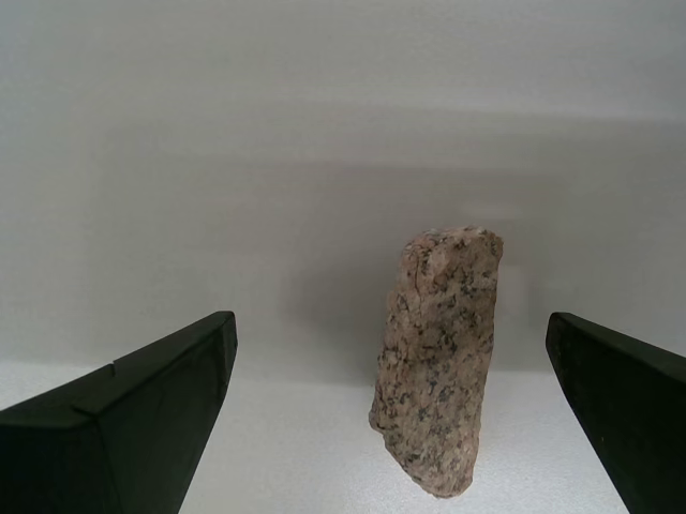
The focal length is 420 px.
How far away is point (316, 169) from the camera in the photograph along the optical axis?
12.8 centimetres

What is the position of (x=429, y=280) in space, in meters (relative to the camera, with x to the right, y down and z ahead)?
(0.017, 0.004, 0.091)

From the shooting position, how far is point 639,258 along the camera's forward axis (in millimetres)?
123

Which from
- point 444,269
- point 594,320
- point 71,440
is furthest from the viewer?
point 594,320

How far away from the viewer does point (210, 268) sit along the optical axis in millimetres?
128

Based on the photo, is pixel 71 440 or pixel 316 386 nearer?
pixel 71 440

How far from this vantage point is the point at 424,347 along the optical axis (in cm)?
9.2

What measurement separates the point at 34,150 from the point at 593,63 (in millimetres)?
174

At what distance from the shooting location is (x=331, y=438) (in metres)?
0.125

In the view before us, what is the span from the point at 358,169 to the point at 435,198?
0.97 inches

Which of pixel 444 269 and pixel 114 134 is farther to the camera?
pixel 114 134

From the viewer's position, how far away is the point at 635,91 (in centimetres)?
12.4

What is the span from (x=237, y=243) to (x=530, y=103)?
0.098 meters

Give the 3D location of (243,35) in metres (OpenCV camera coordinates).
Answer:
(-0.034, -0.070, 0.131)

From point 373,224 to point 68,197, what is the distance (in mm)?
96

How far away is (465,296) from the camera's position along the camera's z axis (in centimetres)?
9.3

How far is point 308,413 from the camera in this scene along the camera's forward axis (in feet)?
0.413

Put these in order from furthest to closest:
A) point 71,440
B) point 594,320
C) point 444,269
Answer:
point 594,320 → point 444,269 → point 71,440

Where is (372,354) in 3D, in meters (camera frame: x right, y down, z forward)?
(0.006, 0.028, 0.126)

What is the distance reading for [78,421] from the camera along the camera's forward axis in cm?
5.6

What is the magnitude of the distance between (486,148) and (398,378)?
0.243 feet

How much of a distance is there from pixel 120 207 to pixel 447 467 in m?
0.119
